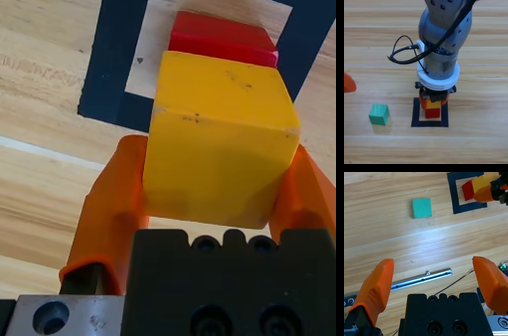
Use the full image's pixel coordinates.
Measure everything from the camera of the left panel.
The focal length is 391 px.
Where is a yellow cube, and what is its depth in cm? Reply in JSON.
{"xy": [220, 137], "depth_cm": 10.7}
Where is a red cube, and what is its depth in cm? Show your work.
Position in the image: (222, 37)
Endpoints: (172, 29), (276, 47)
Span in the image = sqrt((276 - 172)^2 + (47 - 29)^2) = 106 px
True span: about 4.1 cm
Depth = focal length * true span / span in the image = 391 * 4.1 / 106 = 15.1 cm
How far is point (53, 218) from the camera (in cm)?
23.5
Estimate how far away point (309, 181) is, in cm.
10.9
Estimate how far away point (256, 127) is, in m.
0.105
